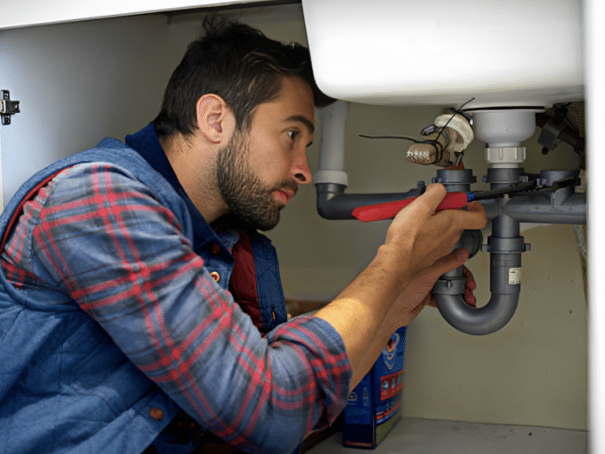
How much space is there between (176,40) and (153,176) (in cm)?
68

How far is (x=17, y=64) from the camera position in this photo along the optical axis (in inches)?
40.5

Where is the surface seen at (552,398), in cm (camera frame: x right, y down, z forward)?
(51, 35, 128)

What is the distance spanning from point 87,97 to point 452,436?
1.00 metres

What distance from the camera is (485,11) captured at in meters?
0.74

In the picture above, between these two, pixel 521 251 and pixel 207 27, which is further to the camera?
pixel 207 27

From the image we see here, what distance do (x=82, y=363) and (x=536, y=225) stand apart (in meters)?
0.86

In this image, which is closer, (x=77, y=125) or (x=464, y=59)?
(x=464, y=59)

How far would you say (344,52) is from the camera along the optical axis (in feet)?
2.67

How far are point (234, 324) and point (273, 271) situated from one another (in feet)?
1.38

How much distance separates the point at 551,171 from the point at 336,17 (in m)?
0.47

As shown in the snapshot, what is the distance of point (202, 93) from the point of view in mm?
1078

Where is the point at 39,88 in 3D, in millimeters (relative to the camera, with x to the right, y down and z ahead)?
(-459, -241, 1101)

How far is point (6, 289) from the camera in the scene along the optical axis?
80cm

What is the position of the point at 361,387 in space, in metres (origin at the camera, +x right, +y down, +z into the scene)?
(0.12, 0.32, 1.23)

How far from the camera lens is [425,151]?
1.03 meters

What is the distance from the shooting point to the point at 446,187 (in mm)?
1041

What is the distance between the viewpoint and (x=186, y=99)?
1.08 m

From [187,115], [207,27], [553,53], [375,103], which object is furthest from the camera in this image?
[207,27]

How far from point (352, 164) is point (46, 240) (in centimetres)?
80

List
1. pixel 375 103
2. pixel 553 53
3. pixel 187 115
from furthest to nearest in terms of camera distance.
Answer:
1. pixel 187 115
2. pixel 375 103
3. pixel 553 53

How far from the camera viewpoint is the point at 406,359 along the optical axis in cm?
138

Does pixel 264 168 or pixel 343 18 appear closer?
pixel 343 18
